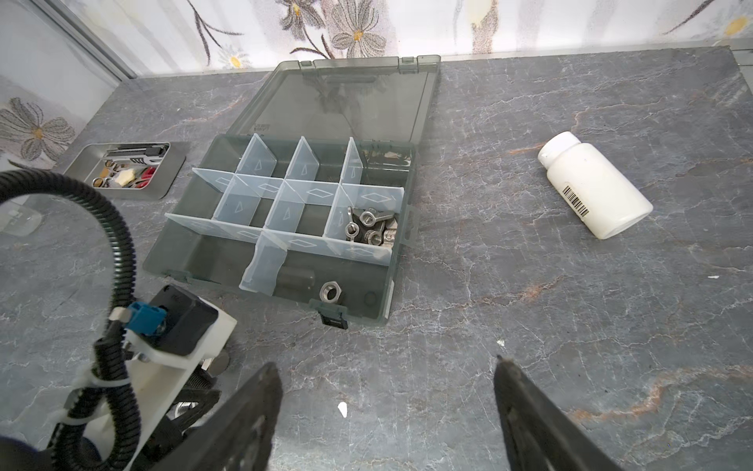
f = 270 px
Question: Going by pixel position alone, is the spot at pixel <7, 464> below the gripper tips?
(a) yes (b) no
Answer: (a) yes

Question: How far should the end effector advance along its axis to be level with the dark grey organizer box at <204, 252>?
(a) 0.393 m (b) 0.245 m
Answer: (b) 0.245 m

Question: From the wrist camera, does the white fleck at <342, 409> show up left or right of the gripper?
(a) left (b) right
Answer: (a) left

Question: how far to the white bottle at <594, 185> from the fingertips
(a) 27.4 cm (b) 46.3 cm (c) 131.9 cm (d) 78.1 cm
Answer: (a) 27.4 cm

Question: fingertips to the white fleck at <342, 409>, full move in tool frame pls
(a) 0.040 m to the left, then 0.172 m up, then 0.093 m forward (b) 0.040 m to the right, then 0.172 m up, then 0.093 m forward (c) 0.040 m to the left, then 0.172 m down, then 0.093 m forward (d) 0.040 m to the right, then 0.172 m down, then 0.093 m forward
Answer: (c) 0.040 m to the left, then 0.172 m down, then 0.093 m forward

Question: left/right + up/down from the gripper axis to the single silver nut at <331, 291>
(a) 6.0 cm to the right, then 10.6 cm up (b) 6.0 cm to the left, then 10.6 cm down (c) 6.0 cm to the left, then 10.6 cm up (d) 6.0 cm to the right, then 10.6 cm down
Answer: (b) 6.0 cm to the left, then 10.6 cm down

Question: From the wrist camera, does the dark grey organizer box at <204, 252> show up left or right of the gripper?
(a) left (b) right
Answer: (a) left

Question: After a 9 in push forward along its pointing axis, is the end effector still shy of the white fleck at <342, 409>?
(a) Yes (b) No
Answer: (b) No

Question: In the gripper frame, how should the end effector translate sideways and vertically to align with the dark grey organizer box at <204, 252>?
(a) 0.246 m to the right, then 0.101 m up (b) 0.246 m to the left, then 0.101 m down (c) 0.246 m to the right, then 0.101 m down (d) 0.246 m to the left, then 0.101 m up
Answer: (b) 0.246 m to the left, then 0.101 m down

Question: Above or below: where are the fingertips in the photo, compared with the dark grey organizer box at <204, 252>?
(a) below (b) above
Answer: (a) below

